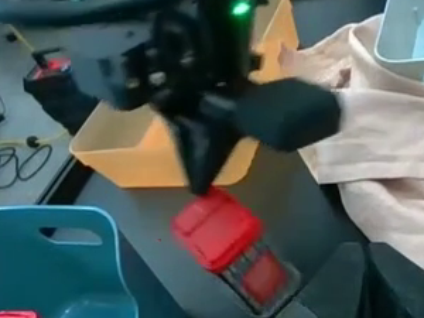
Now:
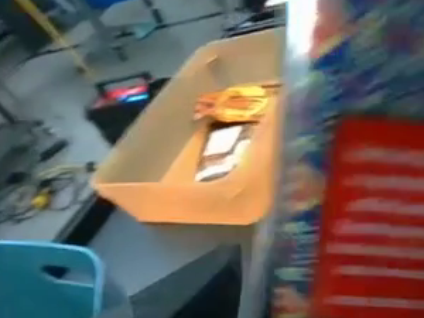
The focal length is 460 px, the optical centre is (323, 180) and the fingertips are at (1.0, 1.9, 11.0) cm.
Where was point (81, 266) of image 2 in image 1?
[88, 226]
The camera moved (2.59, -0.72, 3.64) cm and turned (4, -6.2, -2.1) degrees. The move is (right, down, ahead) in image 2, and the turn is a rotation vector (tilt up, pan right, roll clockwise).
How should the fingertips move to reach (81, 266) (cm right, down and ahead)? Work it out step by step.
Same point in image 1: (88, 226)
Lens distortion: small
With the camera's turn undone = (88, 226) rotated by (-4, 6.2, 2.1) degrees = (144, 248)
Disparity in x = 144 - 81 = 63 px
Pixels from centre = 144 - 323 = -179 px
Depth = (focal length * move right - pixels from centre * move ahead) / disparity = (460 * 2.59 - (-179) * 3.64) / 63 = (1191.4 - (-651.56)) / 63 = 1842.96 / 63 = 29.3 cm
Right of the camera = (x - centre x) * depth / focal length = (81 - 323) * 29.3 / 460 = -15.4 cm
Down from the camera = (y - centre y) * depth / focal length = (266 - 180) * 29.3 / 460 = 5.5 cm
From the fingertips = (right, down, depth) - fingertips = (-15.4, 5.5, 29.3) - (1.0, 1.9, 11.0) = (-16.4, 3.6, 18.3) cm
Is that point where the fingertips would close? no
